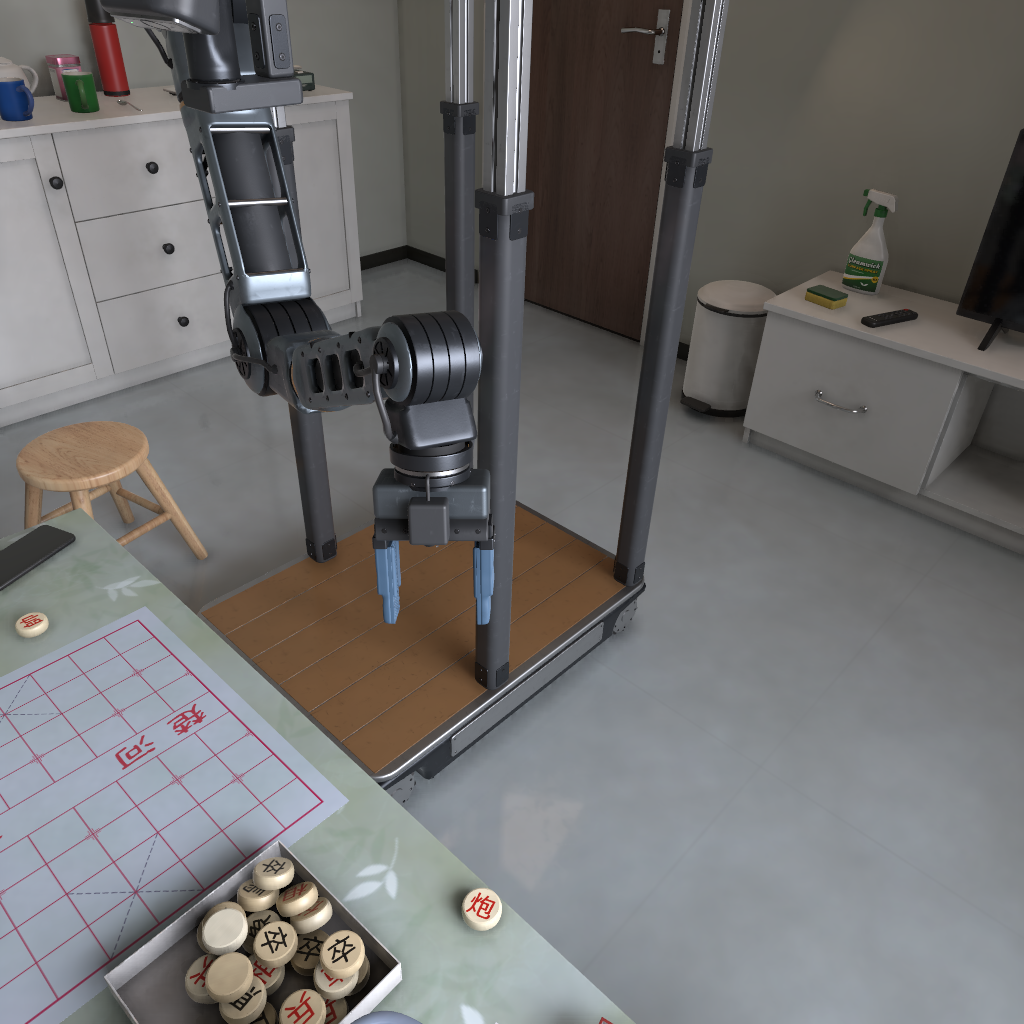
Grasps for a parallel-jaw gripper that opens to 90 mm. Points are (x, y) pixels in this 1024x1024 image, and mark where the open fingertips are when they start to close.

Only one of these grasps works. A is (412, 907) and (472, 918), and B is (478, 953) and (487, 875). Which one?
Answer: B

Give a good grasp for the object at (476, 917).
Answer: [[451, 912], [512, 913]]

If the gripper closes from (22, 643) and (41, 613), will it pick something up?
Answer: Yes

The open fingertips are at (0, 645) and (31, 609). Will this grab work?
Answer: No

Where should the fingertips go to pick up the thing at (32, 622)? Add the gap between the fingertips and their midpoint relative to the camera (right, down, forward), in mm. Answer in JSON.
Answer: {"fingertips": [[9, 636], [58, 619]], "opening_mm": 62, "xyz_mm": [-666, 161, 1153]}

